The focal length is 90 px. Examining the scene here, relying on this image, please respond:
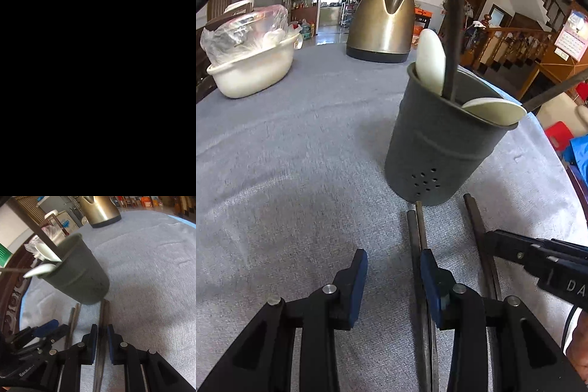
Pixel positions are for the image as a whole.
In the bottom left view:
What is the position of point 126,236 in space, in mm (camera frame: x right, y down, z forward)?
(79, -171, 224)

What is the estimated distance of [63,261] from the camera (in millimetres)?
84

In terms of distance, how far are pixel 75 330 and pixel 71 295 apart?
6.7 centimetres

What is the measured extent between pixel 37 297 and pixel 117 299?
11.67 inches

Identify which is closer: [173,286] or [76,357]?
[76,357]

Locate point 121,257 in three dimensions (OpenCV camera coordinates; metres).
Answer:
(0.051, -0.081, 0.188)

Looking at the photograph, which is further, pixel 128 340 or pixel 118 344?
pixel 128 340

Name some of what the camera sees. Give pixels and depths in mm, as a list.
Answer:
- holder (79, 276): 105 mm

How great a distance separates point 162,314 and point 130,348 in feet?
0.241

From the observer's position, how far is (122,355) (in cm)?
6.3

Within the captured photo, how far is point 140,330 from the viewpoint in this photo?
10.9 cm

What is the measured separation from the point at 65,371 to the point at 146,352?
0.226 feet

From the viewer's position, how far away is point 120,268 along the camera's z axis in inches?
6.86

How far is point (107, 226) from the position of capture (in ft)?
1.039

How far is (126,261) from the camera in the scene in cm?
17.6

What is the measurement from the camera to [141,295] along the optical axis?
131 millimetres

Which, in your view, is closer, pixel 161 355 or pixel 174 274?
pixel 161 355

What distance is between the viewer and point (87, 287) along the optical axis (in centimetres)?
12.5
